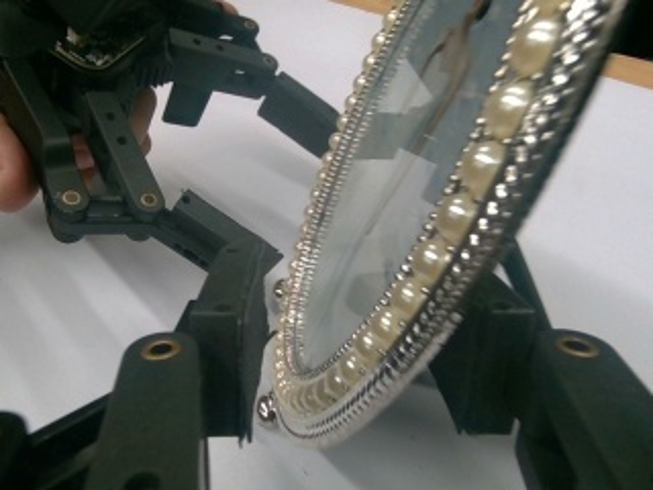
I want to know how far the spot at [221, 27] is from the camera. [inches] Looks like 7.8 in.
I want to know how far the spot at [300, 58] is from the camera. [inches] Looks like 15.2 in.
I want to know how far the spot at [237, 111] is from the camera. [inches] Looks like 12.8 in.
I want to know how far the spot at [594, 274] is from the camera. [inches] Looks like 8.5 in.
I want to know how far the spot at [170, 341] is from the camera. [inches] Looks like 2.6 in.
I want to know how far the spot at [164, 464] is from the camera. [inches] Looks like 1.9 in.
